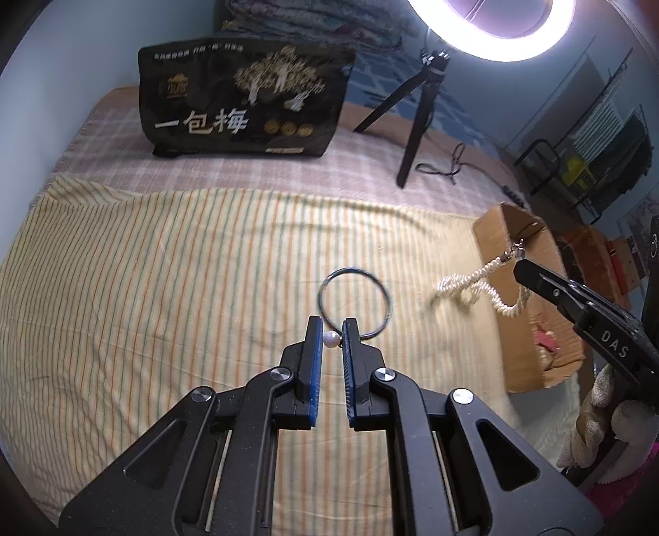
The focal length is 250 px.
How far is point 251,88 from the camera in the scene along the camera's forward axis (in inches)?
8.51

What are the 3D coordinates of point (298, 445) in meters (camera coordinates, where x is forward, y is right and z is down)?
(0.163, -0.025, 0.148)

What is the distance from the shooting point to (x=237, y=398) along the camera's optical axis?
0.072 m

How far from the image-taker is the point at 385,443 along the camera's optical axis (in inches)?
7.05

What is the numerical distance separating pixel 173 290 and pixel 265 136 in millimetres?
199

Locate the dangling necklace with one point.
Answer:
(473, 289)

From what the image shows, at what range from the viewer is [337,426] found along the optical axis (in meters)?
0.178

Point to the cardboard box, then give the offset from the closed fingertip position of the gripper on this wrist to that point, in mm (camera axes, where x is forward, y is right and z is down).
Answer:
(494,231), offset (164, 224, -75)

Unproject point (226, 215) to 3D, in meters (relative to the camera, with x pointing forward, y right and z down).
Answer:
(0.236, -0.103, -0.045)

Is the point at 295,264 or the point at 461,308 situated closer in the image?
the point at 295,264

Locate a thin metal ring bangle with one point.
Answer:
[354, 269]

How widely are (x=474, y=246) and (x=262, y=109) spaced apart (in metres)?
0.334

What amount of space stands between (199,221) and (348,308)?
0.166 meters

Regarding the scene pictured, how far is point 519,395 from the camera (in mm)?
237

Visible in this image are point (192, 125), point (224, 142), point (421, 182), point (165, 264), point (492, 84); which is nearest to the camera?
point (165, 264)

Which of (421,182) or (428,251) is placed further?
(421,182)

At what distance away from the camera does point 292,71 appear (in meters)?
0.210

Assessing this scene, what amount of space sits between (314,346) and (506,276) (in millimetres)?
283

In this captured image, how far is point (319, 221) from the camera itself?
0.265 meters

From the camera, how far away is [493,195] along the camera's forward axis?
43.4 centimetres
